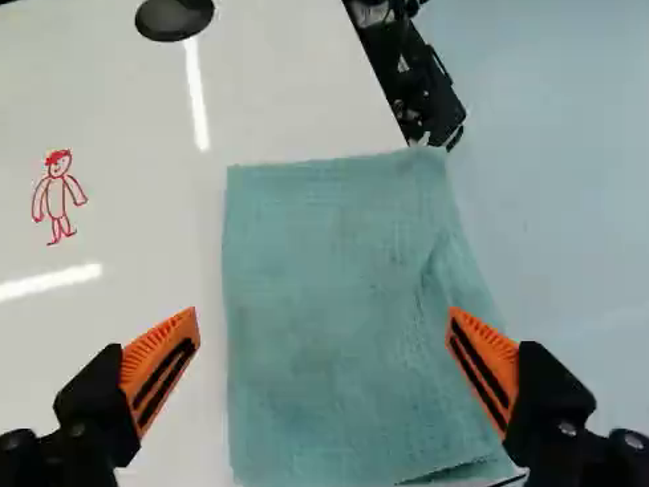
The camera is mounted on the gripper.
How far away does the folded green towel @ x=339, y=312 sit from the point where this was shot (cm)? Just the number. 22.4
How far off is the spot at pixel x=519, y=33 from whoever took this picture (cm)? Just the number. 140.8
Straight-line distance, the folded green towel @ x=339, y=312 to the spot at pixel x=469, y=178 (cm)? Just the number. 110.5
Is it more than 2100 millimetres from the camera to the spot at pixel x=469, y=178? Nope.
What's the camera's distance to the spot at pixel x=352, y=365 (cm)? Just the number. 21.2
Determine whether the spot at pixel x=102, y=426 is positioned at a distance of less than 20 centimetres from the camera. Yep.
